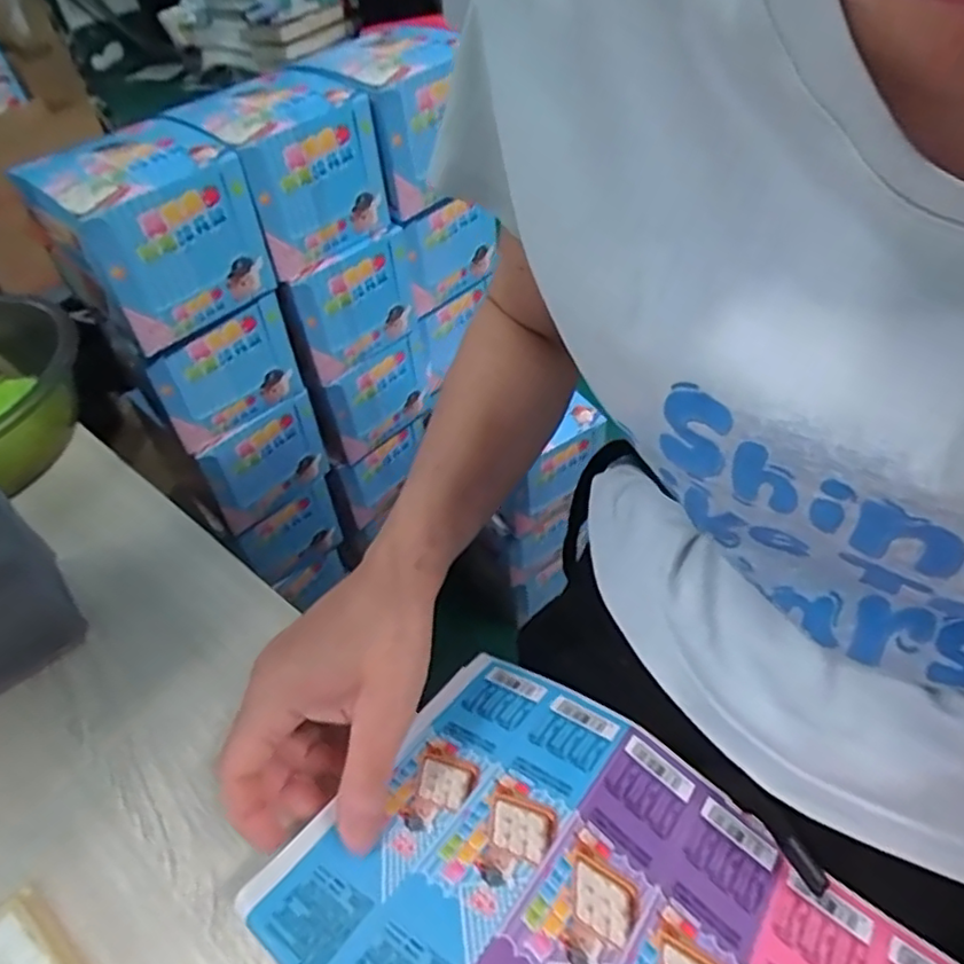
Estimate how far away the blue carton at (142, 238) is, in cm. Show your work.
Opposite edges: (107, 134), (212, 325)
True size ≈ 19.6 cm
Size in pixels = √((212 − 107)² + (325 − 134)²) = 218 px
Focal length ≈ 670 px
Depth = focal length × true size / size in pixels = 670 × 19.6 / 218 = 60.2 cm
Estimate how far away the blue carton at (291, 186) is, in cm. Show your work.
Opposite edges: (247, 81), (343, 252)
True size ≈ 19.7 cm
Size in pixels = √((343 − 247)² + (252 − 81)²) = 196 px
Depth = focal length × true size / size in pixels = 670 × 19.7 / 196 = 67.3 cm
